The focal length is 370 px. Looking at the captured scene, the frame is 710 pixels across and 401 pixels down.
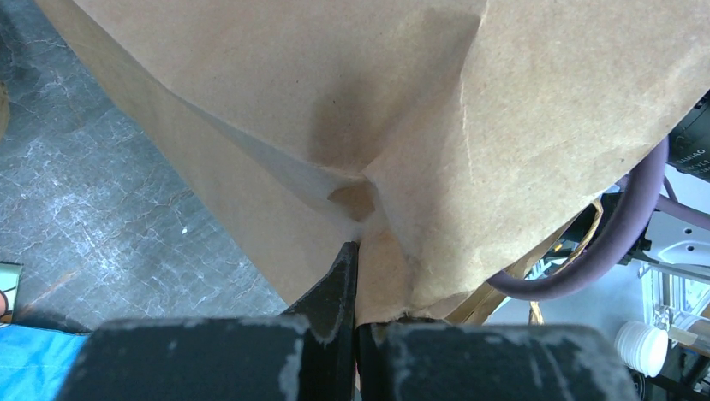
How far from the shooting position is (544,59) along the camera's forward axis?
7.6 cm

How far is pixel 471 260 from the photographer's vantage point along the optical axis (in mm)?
79

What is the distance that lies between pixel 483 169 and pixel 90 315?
0.334m

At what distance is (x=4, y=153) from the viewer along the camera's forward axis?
0.255 metres

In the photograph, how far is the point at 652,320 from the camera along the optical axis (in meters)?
0.800

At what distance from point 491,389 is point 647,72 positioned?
7.8 centimetres

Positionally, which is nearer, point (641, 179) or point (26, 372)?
point (641, 179)

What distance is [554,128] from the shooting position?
0.076 metres

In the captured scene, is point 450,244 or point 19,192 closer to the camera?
point 450,244

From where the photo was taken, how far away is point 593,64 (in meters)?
0.075

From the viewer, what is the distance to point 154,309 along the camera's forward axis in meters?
0.315

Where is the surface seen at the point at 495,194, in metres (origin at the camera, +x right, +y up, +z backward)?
(0.030, 0.001, -0.077)

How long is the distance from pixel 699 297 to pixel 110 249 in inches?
47.63

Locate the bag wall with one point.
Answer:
[337, 97]

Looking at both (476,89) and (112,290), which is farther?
(112,290)

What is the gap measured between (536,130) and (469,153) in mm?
15

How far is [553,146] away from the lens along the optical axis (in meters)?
0.076

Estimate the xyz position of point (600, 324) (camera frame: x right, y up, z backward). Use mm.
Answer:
(471, -238, -691)
